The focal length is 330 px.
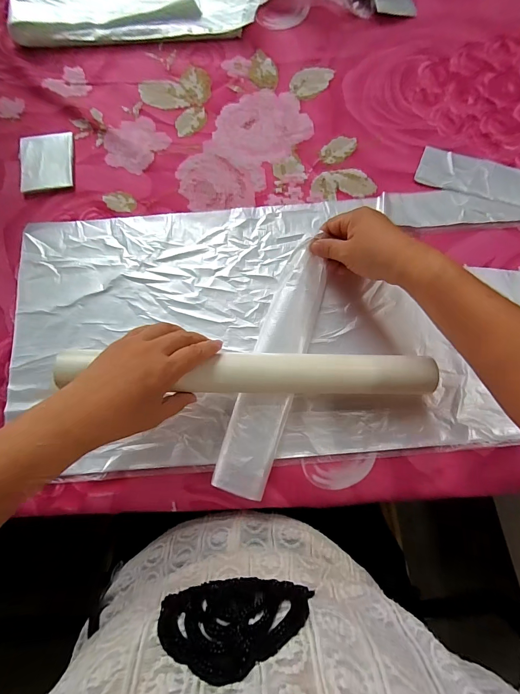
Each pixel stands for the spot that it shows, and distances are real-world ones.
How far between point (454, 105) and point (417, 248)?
0.954ft

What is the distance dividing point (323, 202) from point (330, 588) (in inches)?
15.76

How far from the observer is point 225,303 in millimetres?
379

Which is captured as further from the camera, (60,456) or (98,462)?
(98,462)

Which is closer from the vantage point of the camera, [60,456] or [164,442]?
[60,456]

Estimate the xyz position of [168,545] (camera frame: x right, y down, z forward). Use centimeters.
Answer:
(-9.7, 20.9, 34.7)

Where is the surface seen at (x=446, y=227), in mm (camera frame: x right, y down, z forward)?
(222, -142, 392)

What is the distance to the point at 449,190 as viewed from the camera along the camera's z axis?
40.1cm

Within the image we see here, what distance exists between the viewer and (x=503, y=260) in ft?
1.249

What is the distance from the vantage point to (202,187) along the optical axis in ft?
1.349

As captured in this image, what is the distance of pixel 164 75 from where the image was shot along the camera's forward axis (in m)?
0.445

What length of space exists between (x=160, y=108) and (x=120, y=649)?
55.4 cm

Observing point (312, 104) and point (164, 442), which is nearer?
point (164, 442)

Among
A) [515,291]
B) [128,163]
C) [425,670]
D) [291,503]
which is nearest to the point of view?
[425,670]

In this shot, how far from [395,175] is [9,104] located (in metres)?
0.510

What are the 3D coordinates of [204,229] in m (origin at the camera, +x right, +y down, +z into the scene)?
(-0.067, -0.143, 0.399)

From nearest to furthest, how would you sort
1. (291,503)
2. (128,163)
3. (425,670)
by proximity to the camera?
1. (425,670)
2. (291,503)
3. (128,163)

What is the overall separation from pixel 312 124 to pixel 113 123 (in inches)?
10.18

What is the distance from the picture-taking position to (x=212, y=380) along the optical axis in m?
0.306

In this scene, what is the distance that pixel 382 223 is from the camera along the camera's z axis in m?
0.309

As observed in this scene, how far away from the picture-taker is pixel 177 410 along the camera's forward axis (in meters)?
0.299

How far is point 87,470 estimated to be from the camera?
1.109 ft

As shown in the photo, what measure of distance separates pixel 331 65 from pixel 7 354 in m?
0.548
